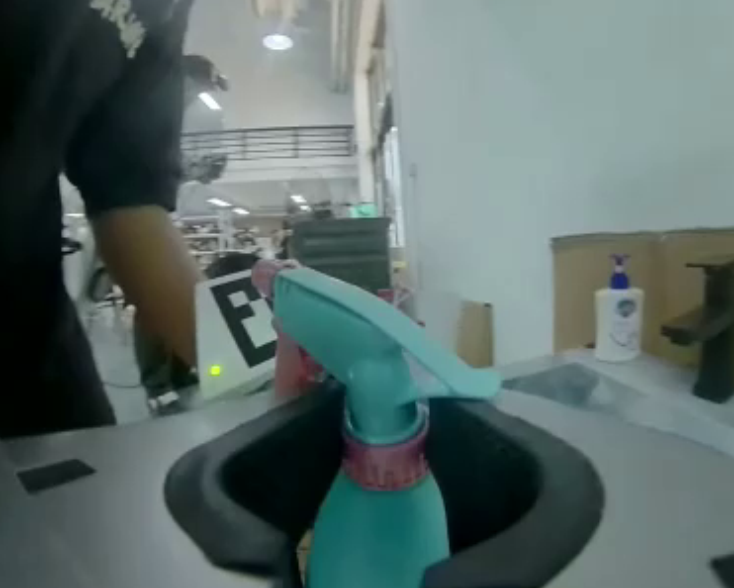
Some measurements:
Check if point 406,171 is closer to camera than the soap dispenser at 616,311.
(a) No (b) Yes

a

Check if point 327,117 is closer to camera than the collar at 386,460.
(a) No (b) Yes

a

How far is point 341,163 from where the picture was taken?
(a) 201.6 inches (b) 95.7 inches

a

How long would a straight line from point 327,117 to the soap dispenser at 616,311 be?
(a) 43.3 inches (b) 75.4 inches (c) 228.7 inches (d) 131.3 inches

c

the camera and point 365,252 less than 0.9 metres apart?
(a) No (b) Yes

a

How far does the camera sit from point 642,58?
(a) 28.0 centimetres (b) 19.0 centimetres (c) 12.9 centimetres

a

